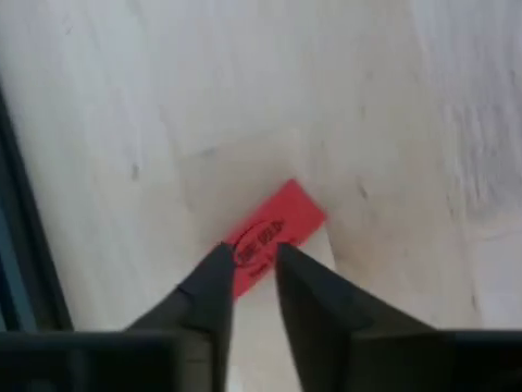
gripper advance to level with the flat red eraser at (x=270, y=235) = 0.7 in.
